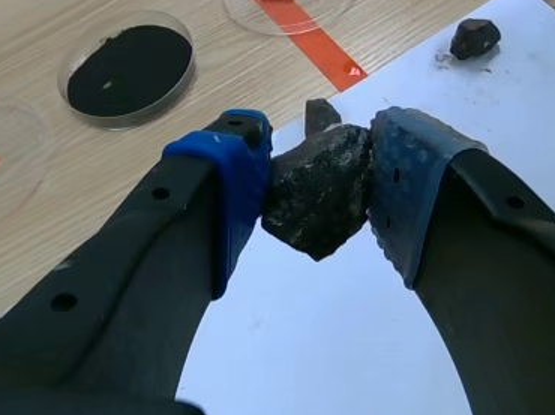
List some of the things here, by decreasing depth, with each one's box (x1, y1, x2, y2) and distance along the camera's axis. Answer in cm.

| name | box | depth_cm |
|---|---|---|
| petri dish with black powder | [58, 10, 195, 129] | 38.1 |
| small black rock | [450, 18, 501, 60] | 32.7 |

